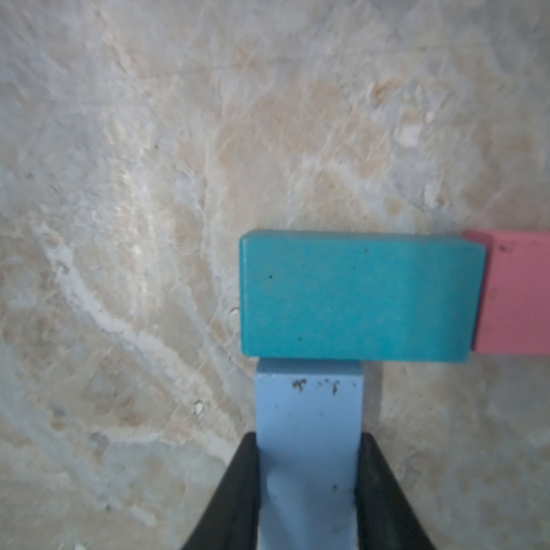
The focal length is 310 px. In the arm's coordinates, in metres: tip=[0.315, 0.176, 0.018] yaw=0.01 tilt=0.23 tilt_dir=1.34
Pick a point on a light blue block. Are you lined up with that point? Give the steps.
Light blue block: pixel (309, 414)
Where the gripper would land: (313, 450)
Gap right in the picture ~ -0.002 m
Gap up in the picture ~ 0.019 m
Picture right, in the arm's axes = (cos(yaw), sin(yaw)) = (cos(0.01), sin(0.01)) = (1.000, 0.010)
Picture up, in the arm's axes = (-sin(yaw), cos(yaw)) = (-0.010, 1.000)
Move = gap right * picture right + gap up * picture up = -0.002 * (1.000, 0.010) + 0.019 * (-0.010, 1.000) = (-0.002, 0.019) m
Target = tip + move = (0.315, 0.176) + (-0.002, 0.019) = (0.313, 0.195) m
Distance to move = sqrt((-0.002)**2 + 0.019**2) = 0.019 m
Lined up (within 0.02 m)? 0.019 < 0.02, so yes
